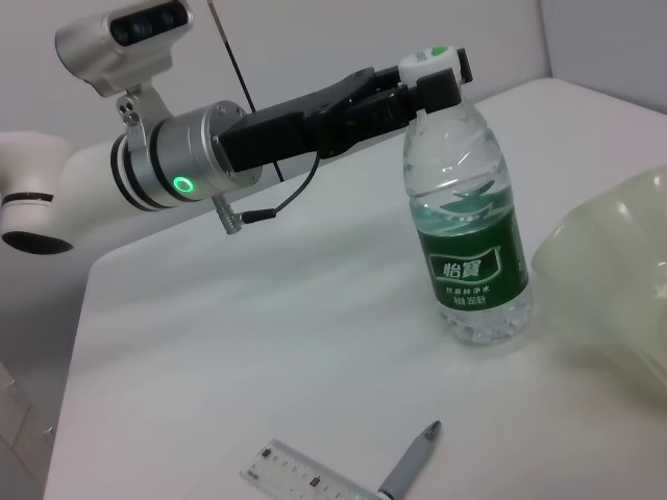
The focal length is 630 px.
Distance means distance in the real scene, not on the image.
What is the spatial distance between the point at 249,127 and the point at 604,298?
0.789ft

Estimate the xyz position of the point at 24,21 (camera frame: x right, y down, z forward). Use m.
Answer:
(-0.315, -0.230, 0.634)

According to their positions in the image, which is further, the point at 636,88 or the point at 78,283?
the point at 78,283

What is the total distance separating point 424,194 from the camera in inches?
13.84

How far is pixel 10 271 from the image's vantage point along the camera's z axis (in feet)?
2.409

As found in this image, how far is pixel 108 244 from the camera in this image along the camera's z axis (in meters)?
0.750

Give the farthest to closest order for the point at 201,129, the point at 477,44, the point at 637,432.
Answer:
the point at 477,44, the point at 201,129, the point at 637,432

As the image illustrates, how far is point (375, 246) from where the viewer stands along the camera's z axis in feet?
1.849

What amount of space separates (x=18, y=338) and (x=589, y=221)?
2.202 ft

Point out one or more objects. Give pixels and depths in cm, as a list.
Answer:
- upright bottle [468, 251]: 35.2 cm

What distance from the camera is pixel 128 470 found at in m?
0.419

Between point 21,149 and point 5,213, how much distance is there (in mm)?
44

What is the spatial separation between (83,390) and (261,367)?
15.8 cm

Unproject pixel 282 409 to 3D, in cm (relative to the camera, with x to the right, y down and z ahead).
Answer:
(-3.8, 10.5, 42.1)

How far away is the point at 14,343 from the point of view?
774 mm

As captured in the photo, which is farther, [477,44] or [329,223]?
[477,44]

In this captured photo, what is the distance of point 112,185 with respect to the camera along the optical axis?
0.419m

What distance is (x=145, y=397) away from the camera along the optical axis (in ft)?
1.578
